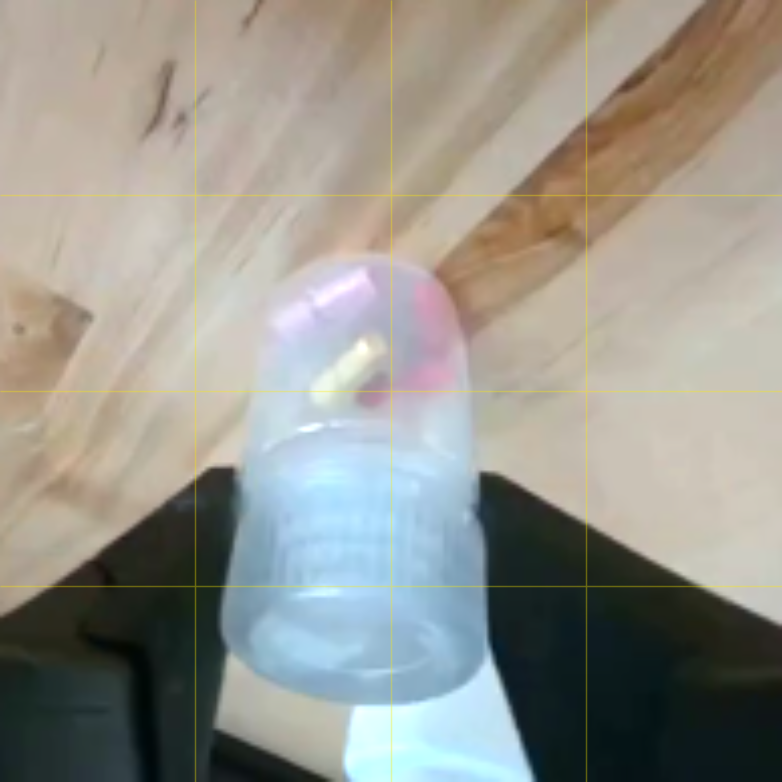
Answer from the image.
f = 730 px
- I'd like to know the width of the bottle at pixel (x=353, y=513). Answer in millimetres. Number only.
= 33
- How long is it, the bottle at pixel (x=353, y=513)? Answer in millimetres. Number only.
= 69
